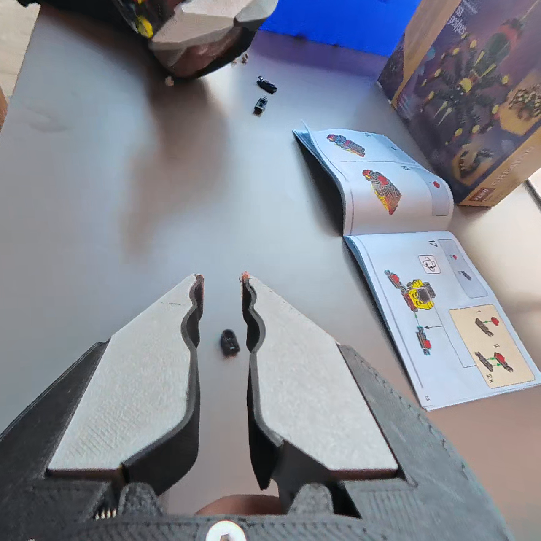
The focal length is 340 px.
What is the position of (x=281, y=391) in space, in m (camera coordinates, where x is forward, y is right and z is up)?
(0.078, 0.002, -0.029)

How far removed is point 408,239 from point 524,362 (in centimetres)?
11.6

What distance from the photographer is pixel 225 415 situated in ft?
0.553

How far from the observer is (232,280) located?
220 millimetres

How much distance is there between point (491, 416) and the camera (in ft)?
0.726

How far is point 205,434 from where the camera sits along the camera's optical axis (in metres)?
0.159

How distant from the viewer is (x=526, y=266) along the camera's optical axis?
1.065ft

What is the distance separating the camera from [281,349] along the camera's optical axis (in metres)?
0.093

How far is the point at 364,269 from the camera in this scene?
258mm

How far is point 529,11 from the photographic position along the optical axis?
0.983ft

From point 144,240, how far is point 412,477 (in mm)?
198

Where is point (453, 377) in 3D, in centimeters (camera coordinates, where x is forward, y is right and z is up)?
(22.9, 11.5, -7.1)

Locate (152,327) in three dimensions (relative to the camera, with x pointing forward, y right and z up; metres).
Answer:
(0.096, -0.036, -0.018)

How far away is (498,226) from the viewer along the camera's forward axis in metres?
0.349
